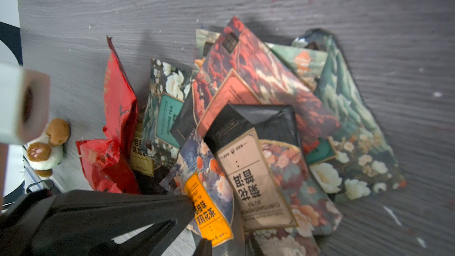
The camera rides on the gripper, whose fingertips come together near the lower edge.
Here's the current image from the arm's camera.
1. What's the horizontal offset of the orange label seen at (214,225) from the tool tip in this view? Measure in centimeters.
1.2 centimeters to the left
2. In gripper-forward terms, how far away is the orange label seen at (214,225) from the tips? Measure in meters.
Approx. 0.008 meters
